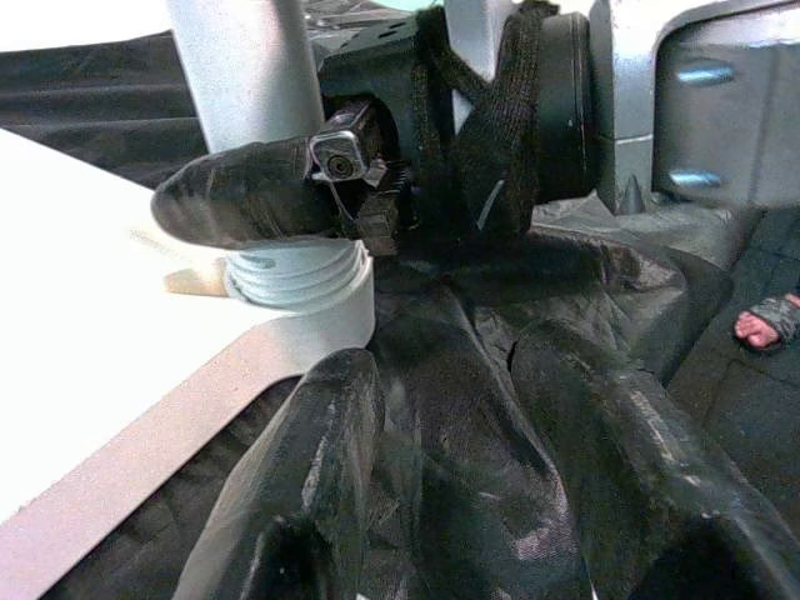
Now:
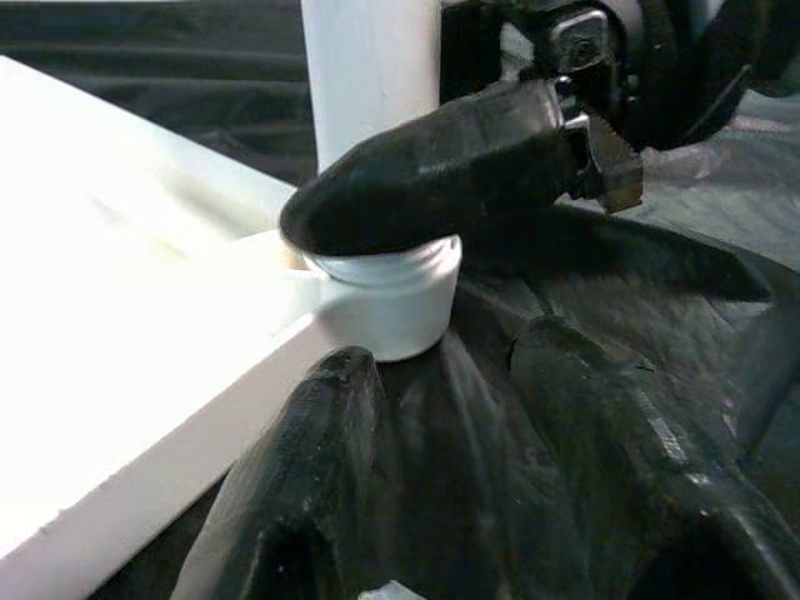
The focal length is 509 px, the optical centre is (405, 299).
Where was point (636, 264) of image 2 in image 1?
[547, 265]
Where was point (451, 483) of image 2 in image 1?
hidden
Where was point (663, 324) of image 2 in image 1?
[567, 318]
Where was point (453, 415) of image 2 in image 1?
hidden
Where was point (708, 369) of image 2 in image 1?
hidden
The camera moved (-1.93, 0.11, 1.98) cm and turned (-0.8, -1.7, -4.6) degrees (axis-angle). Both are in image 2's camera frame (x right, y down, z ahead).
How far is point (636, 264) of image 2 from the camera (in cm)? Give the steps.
Match in image 1: (547, 265)
Lens distortion: small
With the camera's turn undone = (547, 265) rotated by (0.8, 1.7, 4.6) degrees = (566, 270)
Parallax in x = 566 - 636 = -70 px
Pixels from centre = 566 - 405 = 161 px
Depth = (focal length * move right - pixels from centre * move ahead) / parallax = (509 * (-1.93) - 161 * 1.98) / (-70) = (-982.37 - 318.78) / (-70) = -1301.15 / (-70) = 18.6 cm
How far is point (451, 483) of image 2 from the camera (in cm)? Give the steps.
Match in image 1: hidden, so can't triangulate
Depth ~ 12.3 cm
